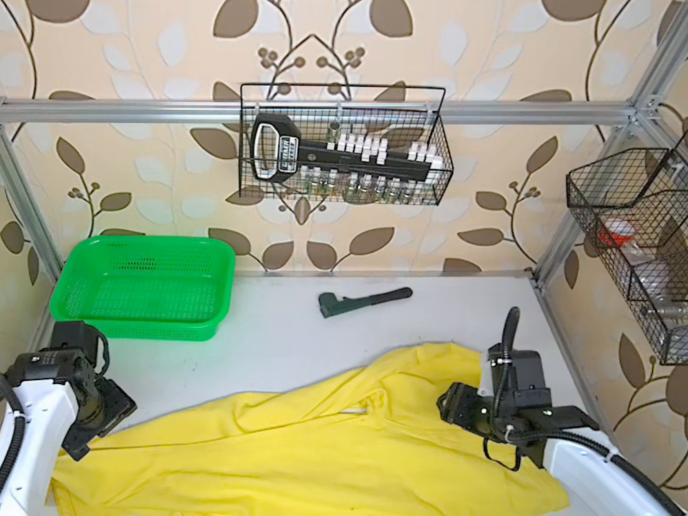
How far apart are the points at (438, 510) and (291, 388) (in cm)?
34.5
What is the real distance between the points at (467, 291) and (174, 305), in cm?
69.2
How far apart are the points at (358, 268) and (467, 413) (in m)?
0.56
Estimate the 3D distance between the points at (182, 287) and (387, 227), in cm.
49.6
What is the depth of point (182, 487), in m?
0.90
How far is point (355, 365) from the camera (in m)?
1.07
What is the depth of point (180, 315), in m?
1.15
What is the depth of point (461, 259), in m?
1.24
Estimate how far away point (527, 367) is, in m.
0.67
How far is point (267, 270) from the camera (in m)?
1.27
